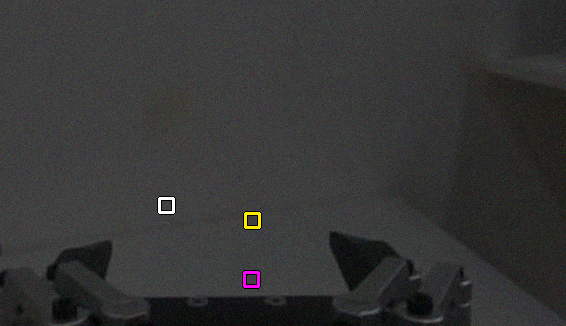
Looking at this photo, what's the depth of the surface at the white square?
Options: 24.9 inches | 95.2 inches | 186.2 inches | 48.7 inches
24.9 inches
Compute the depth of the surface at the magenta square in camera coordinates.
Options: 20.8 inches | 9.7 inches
20.8 inches
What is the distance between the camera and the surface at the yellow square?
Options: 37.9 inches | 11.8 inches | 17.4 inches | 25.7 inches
25.7 inches
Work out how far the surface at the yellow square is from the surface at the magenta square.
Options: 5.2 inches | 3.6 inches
5.2 inches
